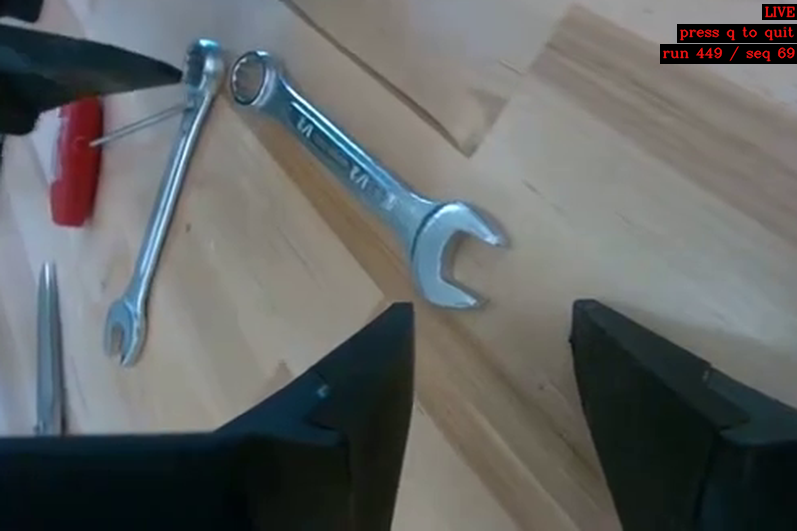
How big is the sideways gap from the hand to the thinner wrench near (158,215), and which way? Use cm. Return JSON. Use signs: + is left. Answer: {"left_cm": 12.8}
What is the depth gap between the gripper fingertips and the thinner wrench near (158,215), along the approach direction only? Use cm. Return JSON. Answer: {"value_cm": 9.2}
